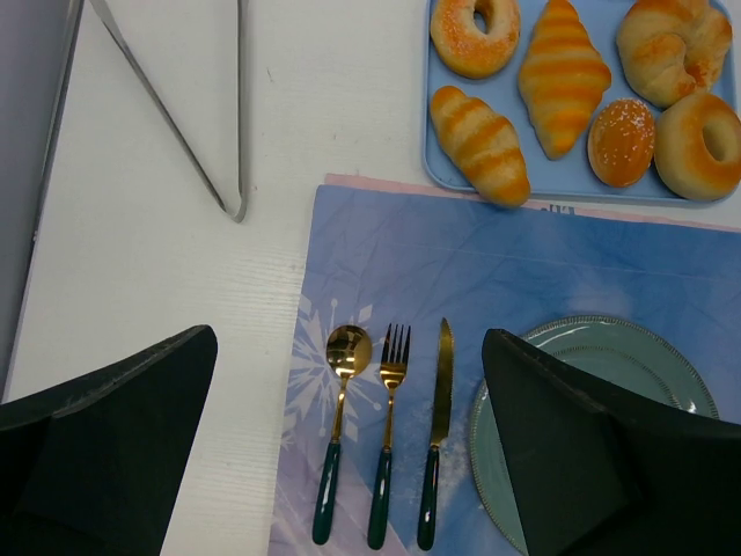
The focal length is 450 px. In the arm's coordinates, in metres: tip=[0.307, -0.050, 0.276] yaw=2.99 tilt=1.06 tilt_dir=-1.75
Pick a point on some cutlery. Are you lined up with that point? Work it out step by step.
Cutlery: pixel (391, 382)
Going straight down, the gripper lands at: (345, 354)
Error right in the picture ≈ 0.041 m
Error up in the picture ≈ -0.024 m
Picture right, in the arm's axes = (cos(yaw), sin(yaw)) = (cos(2.99), sin(2.99)) = (-0.989, 0.151)
Picture up, in the arm's axes = (-sin(yaw), cos(yaw)) = (-0.151, -0.989)
Move = error right · picture right + error up · picture up = 0.041 · (-0.989, 0.151) + (-0.024) · (-0.151, -0.989) = (-0.037, 0.030) m
Goal = tip + move = (0.307, -0.050) + (-0.037, 0.030) = (0.270, -0.020) m
Length of the move = √((-0.037)² + 0.030²) = 0.048 m
Lined up (within 0.02 m)? 0.048 ≥ 0.02, so no
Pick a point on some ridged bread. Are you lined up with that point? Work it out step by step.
Ridged bread: pixel (479, 144)
Going straight down, the gripper lands at: (345, 354)
Error right in the picture ≈ 0.114 m
Error up in the picture ≈ 0.179 m
Picture right, in the arm's axes = (cos(yaw), sin(yaw)) = (cos(2.99), sin(2.99)) = (-0.989, 0.151)
Picture up, in the arm's axes = (-sin(yaw), cos(yaw)) = (-0.151, -0.989)
Move = error right · picture right + error up · picture up = 0.114 · (-0.989, 0.151) + 0.179 · (-0.151, -0.989) = (-0.140, -0.160) m
Goal = tip + move = (0.307, -0.050) + (-0.140, -0.160) = (0.167, -0.210) m
Length of the move = √((-0.140)² + (-0.160)²) = 0.213 m
Lined up (within 0.02 m)? 0.213 ≥ 0.02, so no
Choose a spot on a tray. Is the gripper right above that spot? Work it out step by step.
Tray: pixel (567, 176)
Going straight down, the gripper lands at: (345, 354)
Error right in the picture ≈ 0.211 m
Error up in the picture ≈ 0.169 m
Picture right, in the arm's axes = (cos(yaw), sin(yaw)) = (cos(2.99), sin(2.99)) = (-0.989, 0.151)
Picture up, in the arm's axes = (-sin(yaw), cos(yaw)) = (-0.151, -0.989)
Move = error right · picture right + error up · picture up = 0.211 · (-0.989, 0.151) + 0.169 · (-0.151, -0.989) = (-0.234, -0.135) m
Goal = tip + move = (0.307, -0.050) + (-0.234, -0.135) = (0.073, -0.185) m
Length of the move = √((-0.234)² + (-0.135)²) = 0.270 m
Lined up (within 0.02 m)? 0.270 ≥ 0.02, so no
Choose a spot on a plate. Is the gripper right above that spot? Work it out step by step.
Plate: pixel (625, 359)
Going straight down, the gripper lands at: (345, 354)
Error right in the picture ≈ 0.250 m
Error up in the picture ≈ -0.004 m
Picture right, in the arm's axes = (cos(yaw), sin(yaw)) = (cos(2.99), sin(2.99)) = (-0.989, 0.151)
Picture up, in the arm's axes = (-sin(yaw), cos(yaw)) = (-0.151, -0.989)
Move = error right · picture right + error up · picture up = 0.250 · (-0.989, 0.151) + (-0.004) · (-0.151, -0.989) = (-0.247, 0.042) m
Goal = tip + move = (0.307, -0.050) + (-0.247, 0.042) = (0.060, -0.008) m
Length of the move = √((-0.247)² + 0.042²) = 0.251 m
Lined up (within 0.02 m)? 0.251 ≥ 0.02, so no
